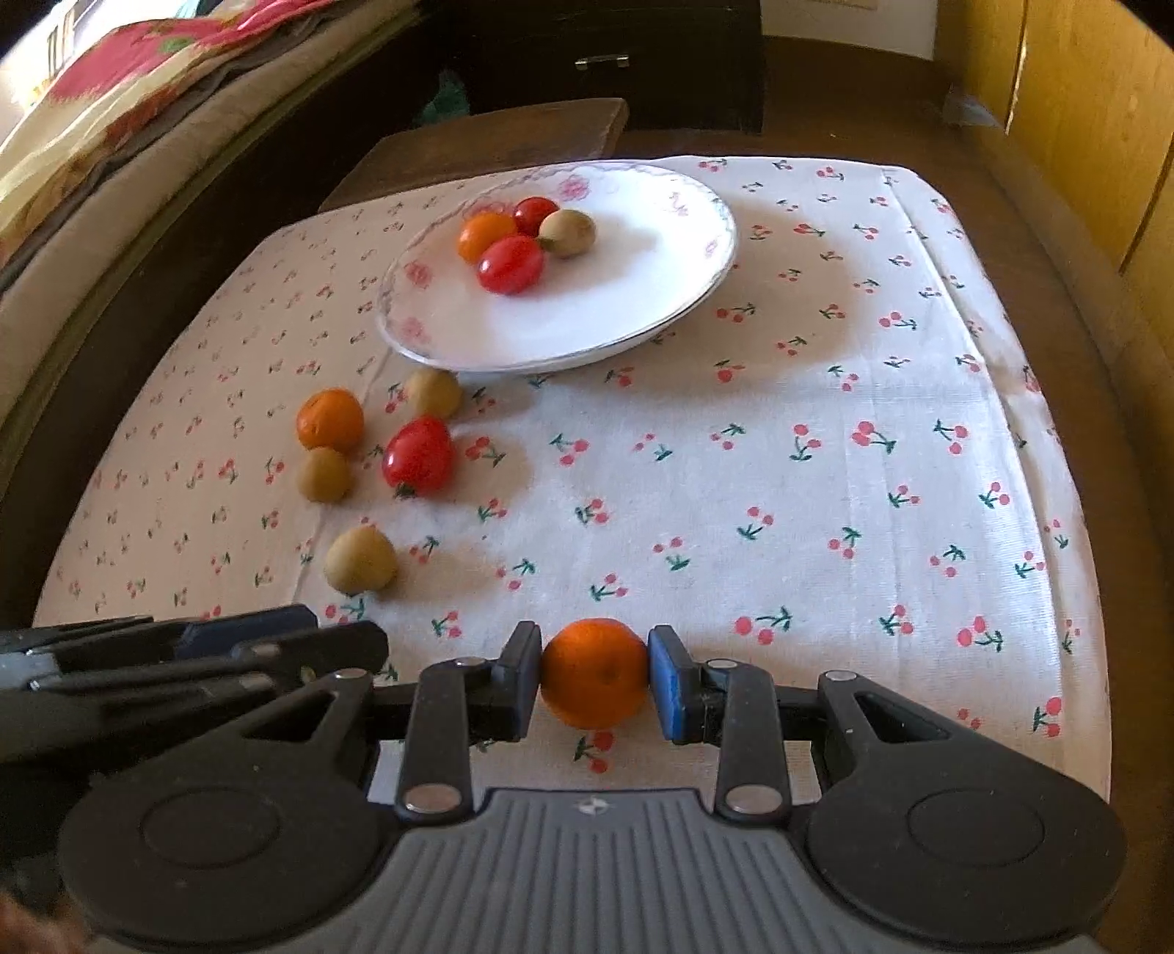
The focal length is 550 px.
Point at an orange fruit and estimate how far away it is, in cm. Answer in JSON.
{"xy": [596, 664], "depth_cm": 12.8}
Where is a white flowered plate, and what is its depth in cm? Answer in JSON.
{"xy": [666, 243], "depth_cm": 27.2}
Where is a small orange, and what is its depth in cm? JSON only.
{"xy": [483, 230], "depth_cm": 27.2}
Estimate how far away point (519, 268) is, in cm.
26.0
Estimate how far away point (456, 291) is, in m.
0.283
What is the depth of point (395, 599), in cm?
20.7
